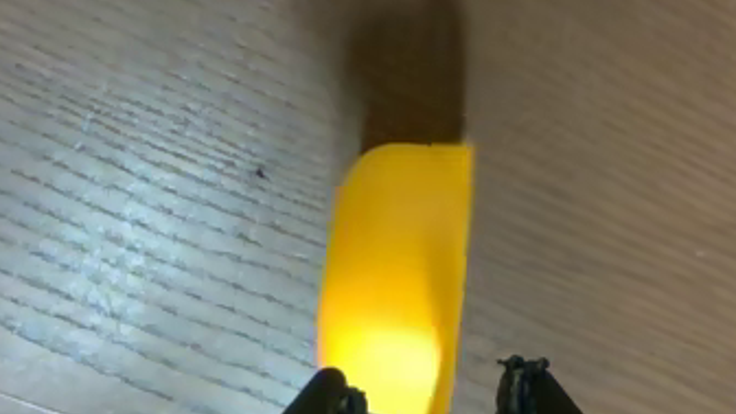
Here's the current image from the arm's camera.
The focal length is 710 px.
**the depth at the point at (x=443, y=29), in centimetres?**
~18.2 centimetres.

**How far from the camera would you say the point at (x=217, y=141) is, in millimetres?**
~186 millimetres.

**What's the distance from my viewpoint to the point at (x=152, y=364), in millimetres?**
~204 millimetres.

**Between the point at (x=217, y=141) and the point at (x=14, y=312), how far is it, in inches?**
~2.8 inches.

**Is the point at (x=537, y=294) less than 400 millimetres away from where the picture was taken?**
Yes.

